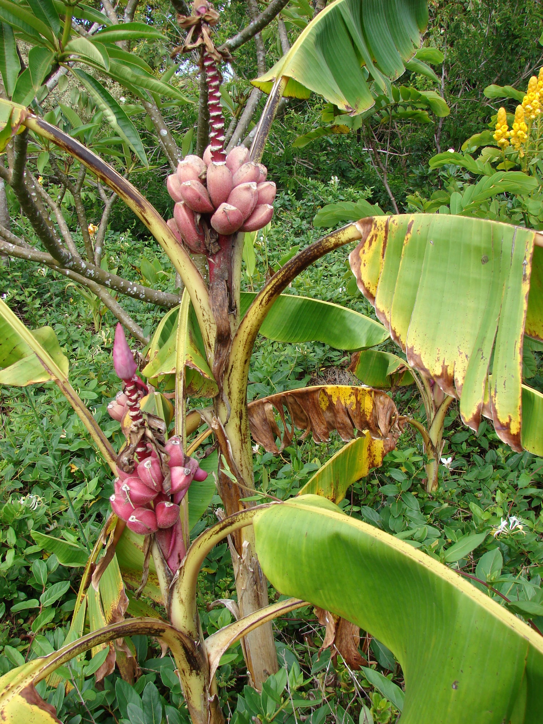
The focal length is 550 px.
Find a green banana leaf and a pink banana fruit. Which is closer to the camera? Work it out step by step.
Green banana leaf: at (317, 322), depth ≈ 97.2 cm
Pink banana fruit: at (189, 228), depth ≈ 64.0 cm
Compare the depths: 64.0 < 97.2
Closer: pink banana fruit
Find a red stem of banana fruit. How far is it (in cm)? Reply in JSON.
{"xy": [215, 108], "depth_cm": 58.6}
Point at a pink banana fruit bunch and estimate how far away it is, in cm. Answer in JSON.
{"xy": [157, 495], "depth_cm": 61.7}
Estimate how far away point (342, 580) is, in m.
0.522
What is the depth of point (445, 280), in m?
0.581
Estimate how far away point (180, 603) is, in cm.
64.1
